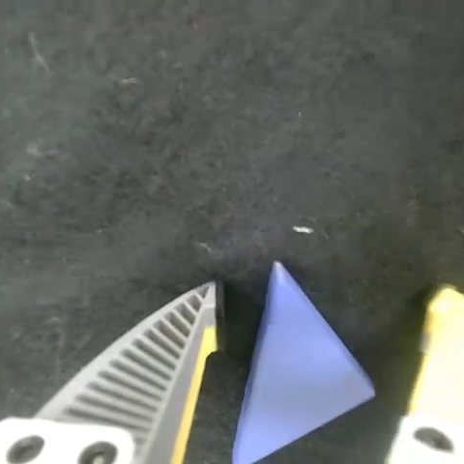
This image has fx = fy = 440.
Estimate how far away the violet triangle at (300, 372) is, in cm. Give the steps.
Physical size ≈ 3.6 cm
Opposite edges: (252, 362), (374, 389)
Size in pixels = √((374 - 252)² + (389 - 362)²) = 125 px
Distance from the camera = focal length · physical size / size in pixels = 440 · 3.6 / 125 = 12.7 cm
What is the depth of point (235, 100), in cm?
9.1
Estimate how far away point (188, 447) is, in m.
0.128
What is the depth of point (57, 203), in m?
0.097
